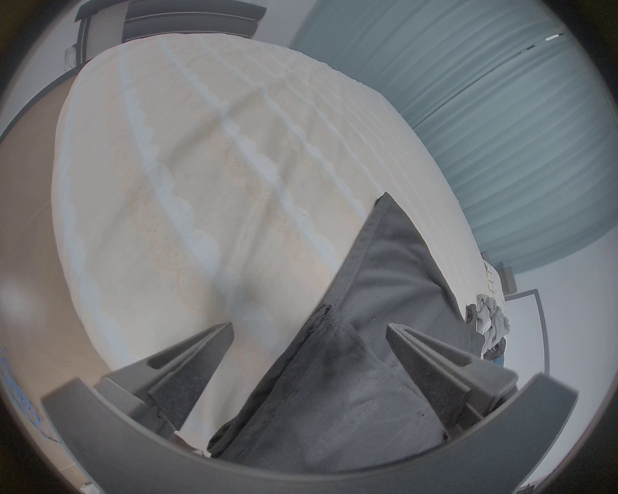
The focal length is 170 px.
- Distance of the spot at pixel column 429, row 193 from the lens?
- 40 centimetres.
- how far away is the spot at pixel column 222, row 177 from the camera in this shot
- 11 centimetres.
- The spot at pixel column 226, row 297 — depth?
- 9 centimetres.
